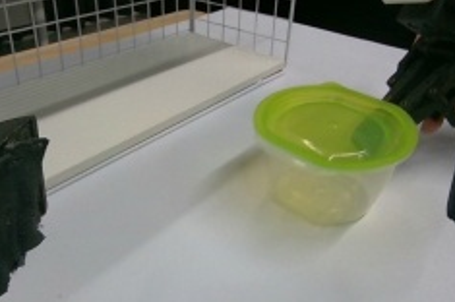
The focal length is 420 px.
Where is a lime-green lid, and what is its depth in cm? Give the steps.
Location: (341, 130)
Opposite edges: (263, 101), (408, 154)
Span in the image = sqrt((408 - 263)**2 + (154 - 101)**2) = 154 px
Real span ~ 9.8 cm
Depth = focal length * real span / span in the image = 420 * 9.8 / 154 = 26.7 cm
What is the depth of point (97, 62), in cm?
47.9
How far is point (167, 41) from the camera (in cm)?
55.1
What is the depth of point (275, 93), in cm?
30.1
